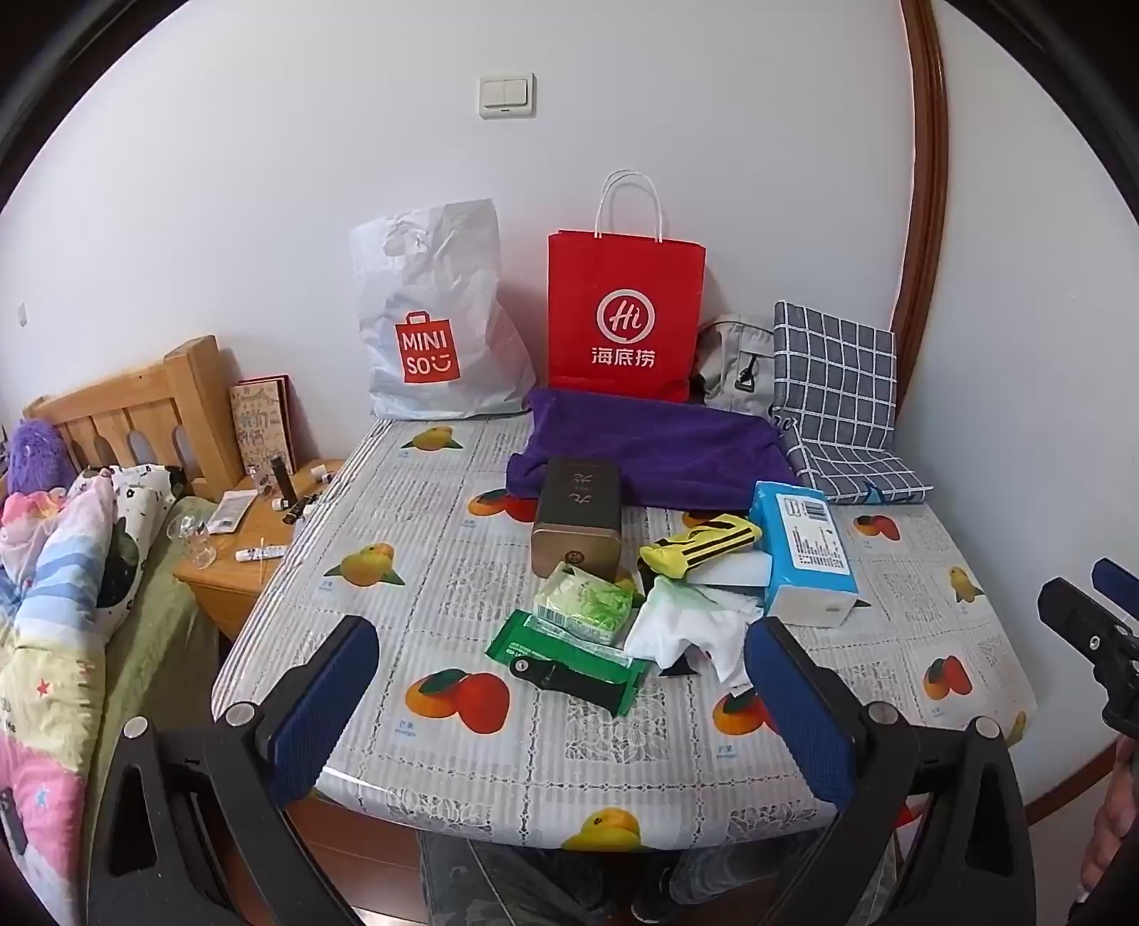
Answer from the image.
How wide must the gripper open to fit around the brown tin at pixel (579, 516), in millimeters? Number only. 77
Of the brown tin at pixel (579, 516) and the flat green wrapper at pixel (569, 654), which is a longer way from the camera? brown tin
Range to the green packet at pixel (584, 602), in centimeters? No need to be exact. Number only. 36
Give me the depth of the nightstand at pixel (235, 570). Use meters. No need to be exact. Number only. 0.60
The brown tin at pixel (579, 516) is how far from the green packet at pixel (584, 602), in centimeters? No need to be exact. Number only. 8
